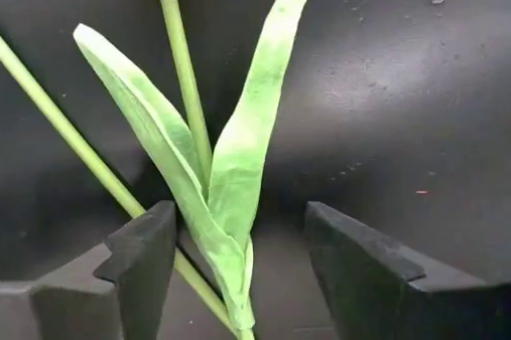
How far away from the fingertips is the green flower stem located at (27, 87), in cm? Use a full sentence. The green flower stem located at (27, 87) is located 7.7 centimeters from the end effector's fingertips.
